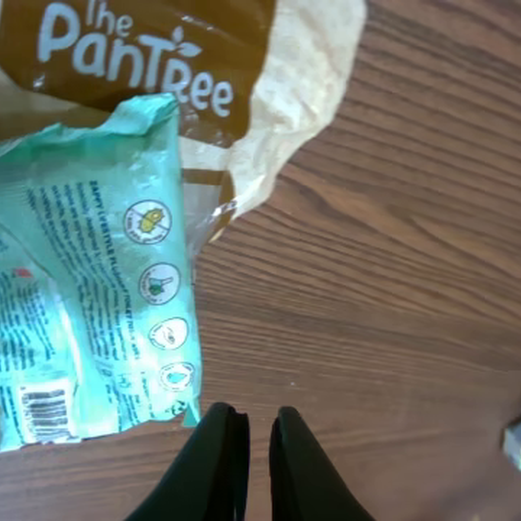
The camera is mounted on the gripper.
fingertips → the green packet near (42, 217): 7.3 cm.
